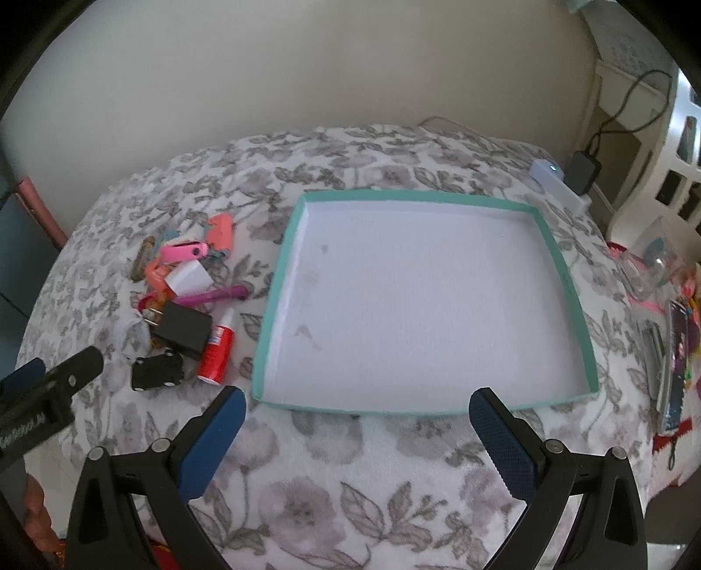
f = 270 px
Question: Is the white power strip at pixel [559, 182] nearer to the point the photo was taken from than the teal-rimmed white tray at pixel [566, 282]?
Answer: No

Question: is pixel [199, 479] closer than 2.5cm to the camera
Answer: No

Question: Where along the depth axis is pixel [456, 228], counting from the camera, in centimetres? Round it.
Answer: 28cm

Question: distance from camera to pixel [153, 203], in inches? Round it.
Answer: 16in

